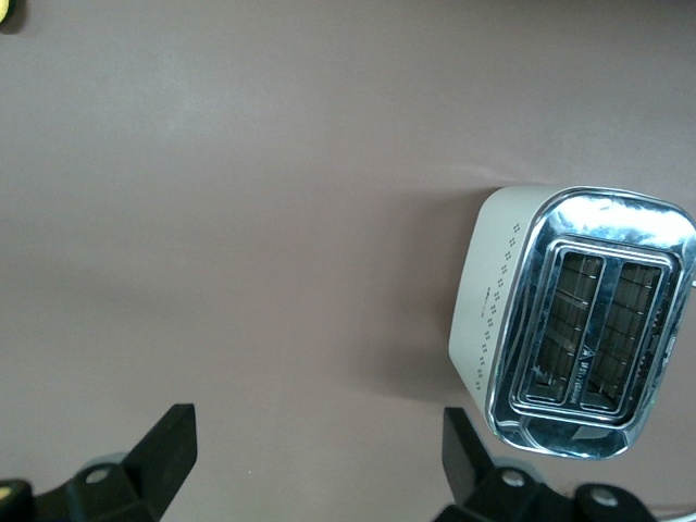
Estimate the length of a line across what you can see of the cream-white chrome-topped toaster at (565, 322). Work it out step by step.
True size ≈ 24.8 cm
Opposite edges: (534, 450), (599, 188)
Apparent size = √((599 − 534)² + (450 − 188)²) = 270 px
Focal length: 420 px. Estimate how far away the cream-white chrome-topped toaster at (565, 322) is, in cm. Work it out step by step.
Depth = focal length × true size / apparent size = 420 × 24.8 / 270 = 38.6 cm
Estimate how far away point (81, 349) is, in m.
0.56
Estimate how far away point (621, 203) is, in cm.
35.0
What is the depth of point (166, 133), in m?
0.51
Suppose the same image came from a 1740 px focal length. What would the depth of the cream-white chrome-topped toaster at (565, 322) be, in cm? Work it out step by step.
Depth = focal length × true size / apparent size = 1740 × 24.8 / 270 = 159.8 cm
